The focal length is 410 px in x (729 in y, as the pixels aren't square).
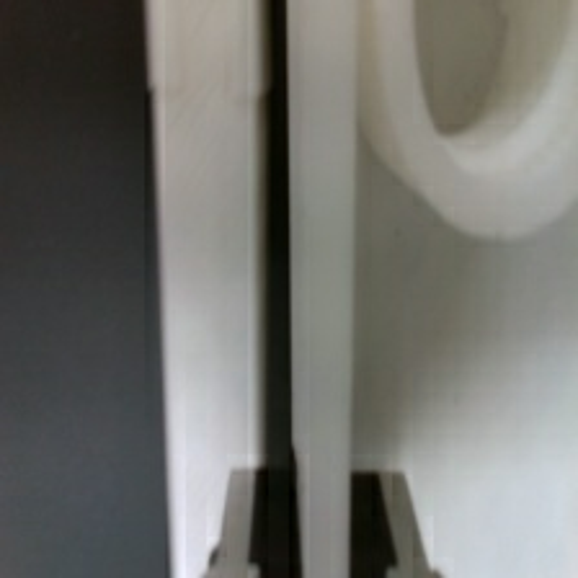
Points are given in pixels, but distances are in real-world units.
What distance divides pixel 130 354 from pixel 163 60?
48 mm

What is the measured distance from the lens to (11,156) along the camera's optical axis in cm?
11.1

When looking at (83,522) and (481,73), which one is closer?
(481,73)

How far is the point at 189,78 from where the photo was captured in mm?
107

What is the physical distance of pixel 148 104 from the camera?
4.28 inches

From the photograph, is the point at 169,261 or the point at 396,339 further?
the point at 169,261

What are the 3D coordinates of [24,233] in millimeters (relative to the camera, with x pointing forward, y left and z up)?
(115, 75, 8)

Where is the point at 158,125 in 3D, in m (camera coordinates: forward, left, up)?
(0.109, 0.036, 0.024)

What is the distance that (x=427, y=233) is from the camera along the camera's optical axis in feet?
0.275

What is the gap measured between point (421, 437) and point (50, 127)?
0.105 meters

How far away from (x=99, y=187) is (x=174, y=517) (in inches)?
2.30

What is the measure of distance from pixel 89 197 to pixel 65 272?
0.015 metres

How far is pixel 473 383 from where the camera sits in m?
0.088

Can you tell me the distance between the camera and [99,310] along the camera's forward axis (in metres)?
0.118

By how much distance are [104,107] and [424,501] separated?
98 mm

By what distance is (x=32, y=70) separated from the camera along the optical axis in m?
0.108

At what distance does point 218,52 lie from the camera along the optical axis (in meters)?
0.106

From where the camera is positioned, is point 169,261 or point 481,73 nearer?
point 481,73

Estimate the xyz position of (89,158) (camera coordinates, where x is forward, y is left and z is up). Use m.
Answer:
(0.111, 0.055, 0.019)

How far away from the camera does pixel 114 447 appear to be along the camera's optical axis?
125 mm
